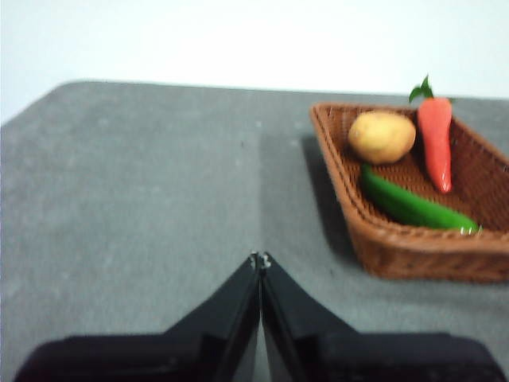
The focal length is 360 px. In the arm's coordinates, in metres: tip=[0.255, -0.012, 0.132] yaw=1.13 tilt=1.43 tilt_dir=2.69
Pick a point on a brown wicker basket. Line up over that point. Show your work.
Brown wicker basket: at (402, 243)
Spot straight below the gripper: below the image
Error right in the image ≈ 0.101 m
Error up in the image ≈ 0.097 m
Image right, in the arm's axes = (cos(yaw), sin(yaw)) = (cos(1.13), sin(1.13)) = (0.427, 0.904)
Image up, in the arm's axes = (-sin(yaw), cos(yaw)) = (-0.904, 0.427)
Move = error right * image right + error up * image up = 0.101 * (0.427, 0.904) + 0.097 * (-0.904, 0.427) = (-0.045, 0.133) m
New position = tip + move = (0.255, -0.012) + (-0.045, 0.133) = (0.210, 0.121) m
Distance to move = sqrt((-0.045)^2 + 0.133^2) = 0.140 m
Already lined up (within 0.02 m)? 0.140 >= 0.02, so no
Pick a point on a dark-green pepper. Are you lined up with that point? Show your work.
Dark-green pepper: at (413, 205)
Spot straight below the gripper: below the image
Error right in the image ≈ 0.147 m
Error up in the image ≈ 0.183 m
Image right, in the arm's axes = (cos(yaw), sin(yaw)) = (cos(1.13), sin(1.13)) = (0.427, 0.904)
Image up, in the arm's axes = (-sin(yaw), cos(yaw)) = (-0.904, 0.427)
Move = error right * image right + error up * image up = 0.147 * (0.427, 0.904) + 0.183 * (-0.904, 0.427) = (-0.103, 0.211) m
New position = tip + move = (0.255, -0.012) + (-0.103, 0.211) = (0.152, 0.199) m
Distance to move = sqrt((-0.103)^2 + 0.211^2) = 0.235 m
Lined up (within 0.02 m)? 0.235 >= 0.02, so no
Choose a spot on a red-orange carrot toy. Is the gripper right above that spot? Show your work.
Red-orange carrot toy: at (437, 141)
Spot straight below the gripper: below the image
Error right in the image ≈ 0.215 m
Error up in the image ≈ 0.306 m
Image right, in the arm's axes = (cos(yaw), sin(yaw)) = (cos(1.13), sin(1.13)) = (0.427, 0.904)
Image up, in the arm's axes = (-sin(yaw), cos(yaw)) = (-0.904, 0.427)
Move = error right * image right + error up * image up = 0.215 * (0.427, 0.904) + 0.306 * (-0.904, 0.427) = (-0.185, 0.325) m
New position = tip + move = (0.255, -0.012) + (-0.185, 0.325) = (0.070, 0.313) m
Distance to move = sqrt((-0.185)^2 + 0.325^2) = 0.374 m
Lined up (within 0.02 m)? 0.374 >= 0.02, so no
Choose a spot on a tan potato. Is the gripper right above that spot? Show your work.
Tan potato: at (382, 135)
Spot straight below the gripper: below the image
Error right in the image ≈ 0.146 m
Error up in the image ≈ 0.298 m
Image right, in the arm's axes = (cos(yaw), sin(yaw)) = (cos(1.13), sin(1.13)) = (0.427, 0.904)
Image up, in the arm's axes = (-sin(yaw), cos(yaw)) = (-0.904, 0.427)
Move = error right * image right + error up * image up = 0.146 * (0.427, 0.904) + 0.298 * (-0.904, 0.427) = (-0.207, 0.259) m
New position = tip + move = (0.255, -0.012) + (-0.207, 0.259) = (0.048, 0.247) m
Distance to move = sqrt((-0.207)^2 + 0.259^2) = 0.332 m
Lined up (within 0.02 m)? 0.332 >= 0.02, so no
